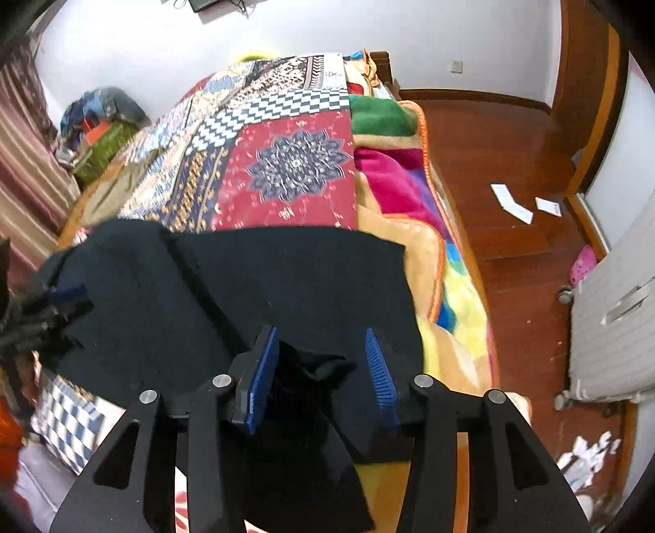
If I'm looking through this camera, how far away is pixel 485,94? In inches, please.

44.1 inches

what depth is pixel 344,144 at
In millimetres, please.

275 millimetres

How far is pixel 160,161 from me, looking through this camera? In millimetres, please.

357 millimetres

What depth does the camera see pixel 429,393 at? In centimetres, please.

6.7 centimetres

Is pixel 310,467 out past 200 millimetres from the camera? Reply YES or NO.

NO

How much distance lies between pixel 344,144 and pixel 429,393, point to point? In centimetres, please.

28.2 centimetres

